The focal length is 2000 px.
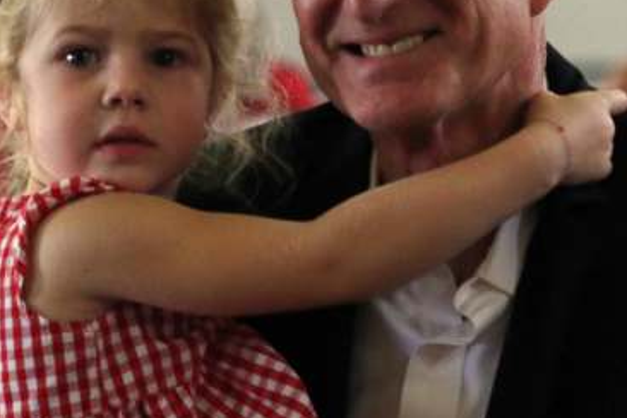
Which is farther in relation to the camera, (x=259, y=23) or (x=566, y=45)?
(x=566, y=45)

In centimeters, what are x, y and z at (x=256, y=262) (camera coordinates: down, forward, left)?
(4, 162, 5)

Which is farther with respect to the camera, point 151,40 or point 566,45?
point 566,45

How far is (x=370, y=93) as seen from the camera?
1.69 m

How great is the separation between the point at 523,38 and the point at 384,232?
268mm

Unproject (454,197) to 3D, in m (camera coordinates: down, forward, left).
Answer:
(-0.01, 1.58, -0.11)

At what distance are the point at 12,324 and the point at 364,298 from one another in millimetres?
296

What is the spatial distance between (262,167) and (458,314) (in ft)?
0.88

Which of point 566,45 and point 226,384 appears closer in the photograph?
point 226,384

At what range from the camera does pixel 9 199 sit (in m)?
1.75

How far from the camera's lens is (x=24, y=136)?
71.9 inches

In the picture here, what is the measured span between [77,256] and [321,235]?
203 millimetres

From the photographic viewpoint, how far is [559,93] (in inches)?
73.9

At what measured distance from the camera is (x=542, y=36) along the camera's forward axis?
1.84 metres

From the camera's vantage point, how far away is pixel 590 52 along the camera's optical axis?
27.8 ft

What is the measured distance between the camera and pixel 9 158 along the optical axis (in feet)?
6.27

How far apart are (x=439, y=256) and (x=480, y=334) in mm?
191

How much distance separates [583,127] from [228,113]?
0.35 metres

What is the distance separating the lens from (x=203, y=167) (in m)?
1.87

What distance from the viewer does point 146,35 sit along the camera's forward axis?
1.71 metres

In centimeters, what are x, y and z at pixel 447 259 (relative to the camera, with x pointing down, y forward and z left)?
(4, 164, -11)
